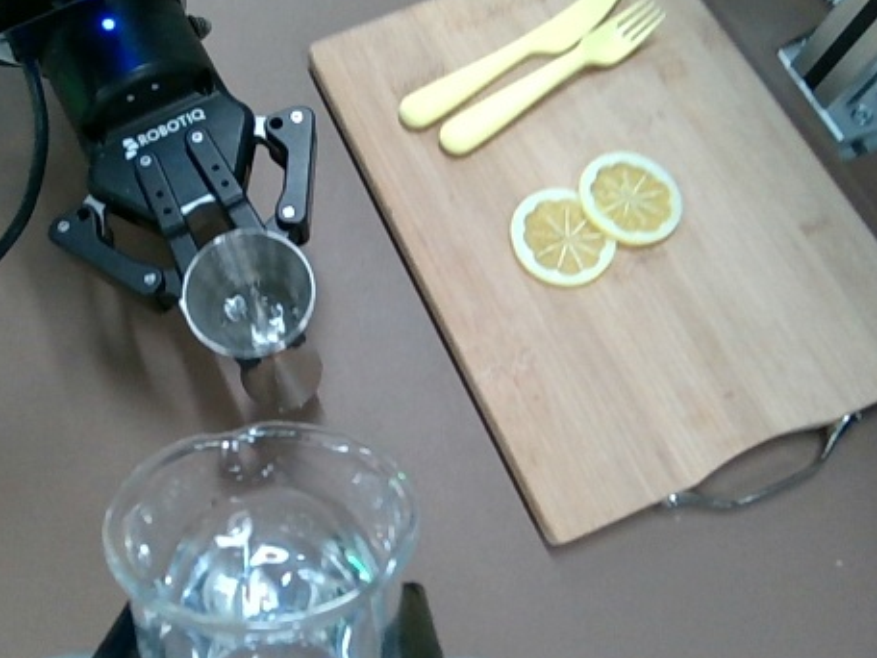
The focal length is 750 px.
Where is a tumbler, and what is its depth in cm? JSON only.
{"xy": [262, 626], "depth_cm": 11.4}
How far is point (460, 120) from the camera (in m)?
0.429
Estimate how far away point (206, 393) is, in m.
0.412
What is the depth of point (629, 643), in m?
0.363
